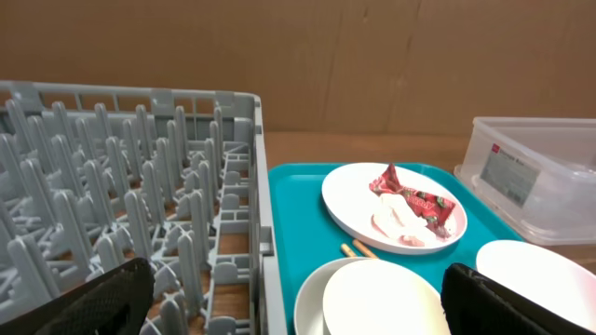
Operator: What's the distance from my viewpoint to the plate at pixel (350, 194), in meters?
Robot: The camera is 0.418 m from the plate at pixel (350, 194).
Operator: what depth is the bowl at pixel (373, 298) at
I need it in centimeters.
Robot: 18.5 cm or so.
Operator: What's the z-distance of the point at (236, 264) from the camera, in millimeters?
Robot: Roughly 267 mm from the viewpoint.
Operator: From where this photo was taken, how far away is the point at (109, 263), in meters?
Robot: The depth is 0.205 m.
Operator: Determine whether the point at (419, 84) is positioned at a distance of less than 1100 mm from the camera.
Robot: Yep.
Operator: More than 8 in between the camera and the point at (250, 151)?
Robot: Yep.
